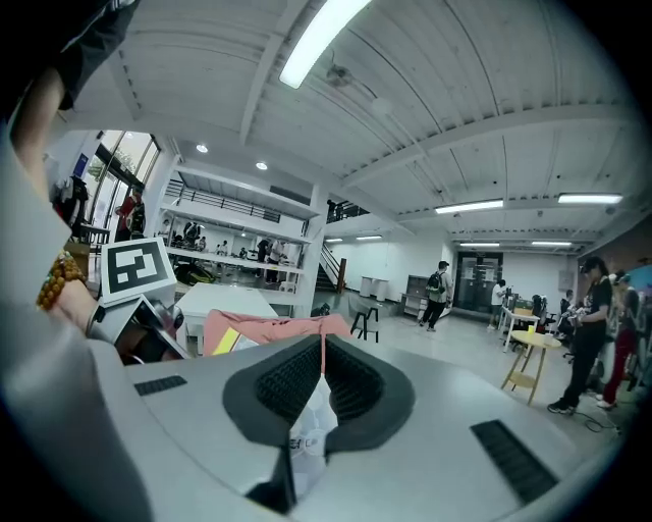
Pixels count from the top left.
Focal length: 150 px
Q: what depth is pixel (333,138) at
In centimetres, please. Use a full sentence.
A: The camera is separated from pixel (333,138) by 189.2 cm.
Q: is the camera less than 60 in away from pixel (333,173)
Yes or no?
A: no
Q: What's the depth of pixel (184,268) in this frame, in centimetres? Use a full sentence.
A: Measured from the camera, pixel (184,268) is 139.7 cm away.
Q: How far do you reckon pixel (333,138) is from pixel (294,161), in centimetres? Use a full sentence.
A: The distance separating pixel (333,138) and pixel (294,161) is roughly 84.2 cm.
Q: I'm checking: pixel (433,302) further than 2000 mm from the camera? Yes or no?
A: yes
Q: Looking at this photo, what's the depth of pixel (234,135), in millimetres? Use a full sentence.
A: The distance between the lens and pixel (234,135) is 1837 mm.
